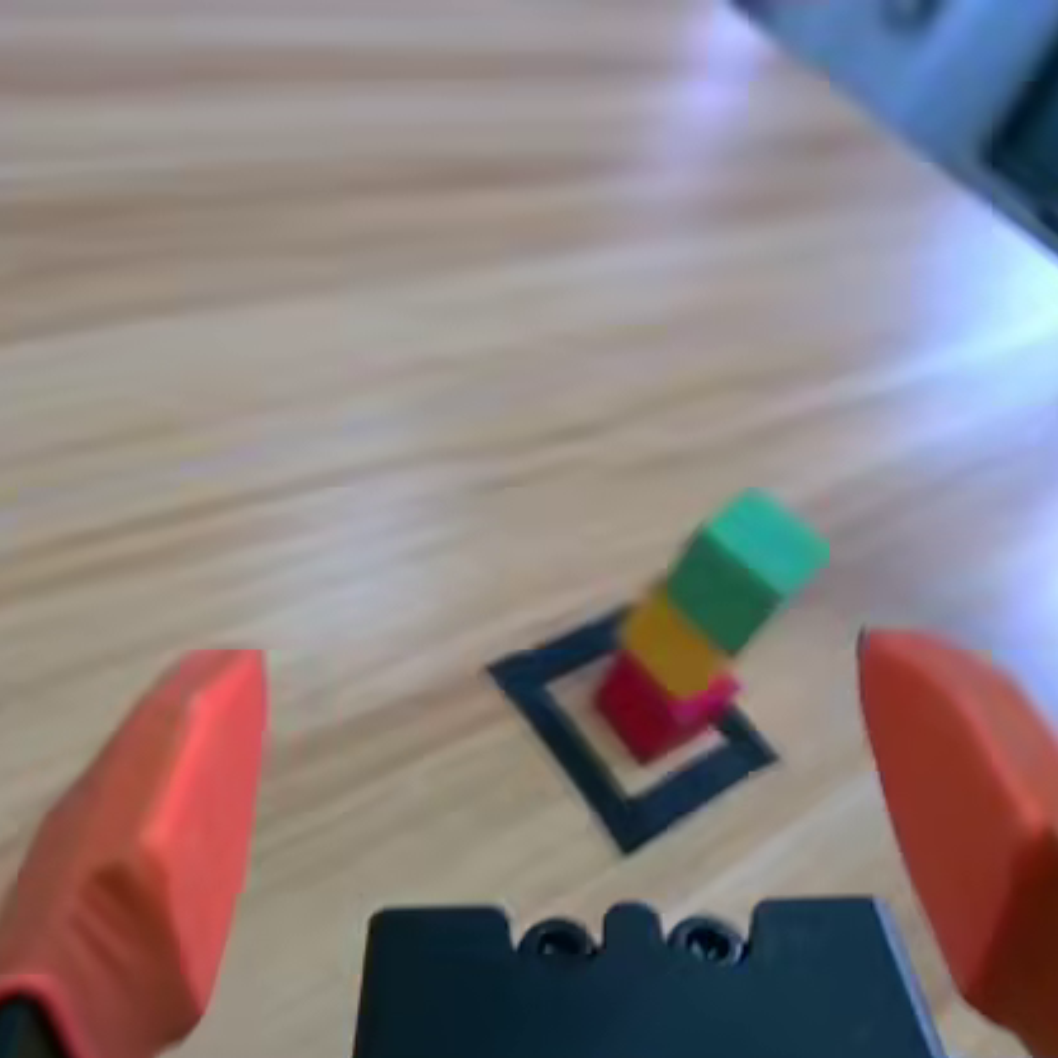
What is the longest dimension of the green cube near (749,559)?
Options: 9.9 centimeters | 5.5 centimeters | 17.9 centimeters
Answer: 5.5 centimeters
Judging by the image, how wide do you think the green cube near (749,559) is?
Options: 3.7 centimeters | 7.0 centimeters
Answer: 3.7 centimeters
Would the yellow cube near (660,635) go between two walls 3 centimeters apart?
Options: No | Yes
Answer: No
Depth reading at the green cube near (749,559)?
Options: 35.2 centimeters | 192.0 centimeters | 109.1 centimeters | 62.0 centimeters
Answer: 35.2 centimeters
